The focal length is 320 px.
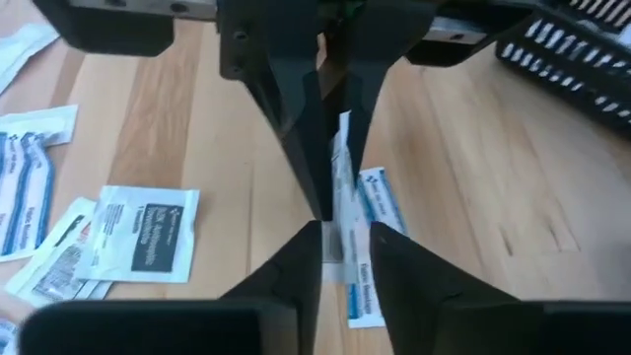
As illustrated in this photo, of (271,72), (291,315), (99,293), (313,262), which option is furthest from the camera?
(99,293)

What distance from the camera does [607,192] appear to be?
0.585 ft

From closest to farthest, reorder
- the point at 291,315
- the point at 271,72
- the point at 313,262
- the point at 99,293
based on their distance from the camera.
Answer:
the point at 291,315 < the point at 313,262 < the point at 271,72 < the point at 99,293

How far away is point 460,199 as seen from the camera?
178mm

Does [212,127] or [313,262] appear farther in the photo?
[212,127]

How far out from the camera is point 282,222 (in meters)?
0.174

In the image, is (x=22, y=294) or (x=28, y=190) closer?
(x=22, y=294)

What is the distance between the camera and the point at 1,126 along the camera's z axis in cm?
20.6

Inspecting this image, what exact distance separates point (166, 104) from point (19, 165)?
92 mm

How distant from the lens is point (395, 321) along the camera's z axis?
0.265ft

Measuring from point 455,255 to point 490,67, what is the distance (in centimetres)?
14.3

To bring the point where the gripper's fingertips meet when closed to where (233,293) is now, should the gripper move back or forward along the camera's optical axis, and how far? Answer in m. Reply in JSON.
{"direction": "back", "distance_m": 0.049}

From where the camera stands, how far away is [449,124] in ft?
0.665

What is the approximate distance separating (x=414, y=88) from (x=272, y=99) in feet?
0.454

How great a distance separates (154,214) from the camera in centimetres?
17.7

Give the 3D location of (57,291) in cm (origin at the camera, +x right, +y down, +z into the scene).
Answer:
(-12.9, 5.6, 15.8)

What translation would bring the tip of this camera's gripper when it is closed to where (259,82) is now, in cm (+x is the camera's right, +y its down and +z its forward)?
(-3.1, -5.3, 0.6)

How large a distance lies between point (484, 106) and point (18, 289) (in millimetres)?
283

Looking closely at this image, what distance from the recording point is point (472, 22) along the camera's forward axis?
0.138m

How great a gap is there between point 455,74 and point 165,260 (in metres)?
0.218

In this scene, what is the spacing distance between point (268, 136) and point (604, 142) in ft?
0.676

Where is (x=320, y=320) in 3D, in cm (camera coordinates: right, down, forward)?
(0.2, 6.7, 15.0)

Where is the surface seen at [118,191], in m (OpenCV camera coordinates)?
(-0.114, 0.008, 0.184)

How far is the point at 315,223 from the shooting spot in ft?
0.341

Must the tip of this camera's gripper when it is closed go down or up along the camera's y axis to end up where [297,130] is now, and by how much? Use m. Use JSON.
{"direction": "up", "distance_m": 0.034}

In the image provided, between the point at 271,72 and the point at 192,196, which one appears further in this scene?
the point at 192,196

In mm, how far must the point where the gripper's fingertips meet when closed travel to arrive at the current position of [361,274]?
60
